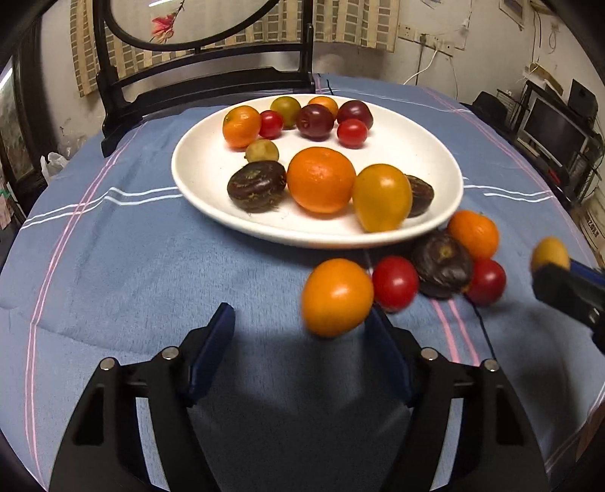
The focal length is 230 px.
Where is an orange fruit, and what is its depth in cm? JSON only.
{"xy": [337, 297], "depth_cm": 9.8}
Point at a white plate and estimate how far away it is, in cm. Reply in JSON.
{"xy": [424, 151], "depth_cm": 20.4}
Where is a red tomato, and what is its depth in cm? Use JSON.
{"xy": [395, 282], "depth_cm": 11.0}
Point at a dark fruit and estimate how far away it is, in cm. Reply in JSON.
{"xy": [442, 265], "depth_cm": 11.1}
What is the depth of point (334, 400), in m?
0.09
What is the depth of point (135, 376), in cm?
6.1
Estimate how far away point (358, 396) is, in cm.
9.4
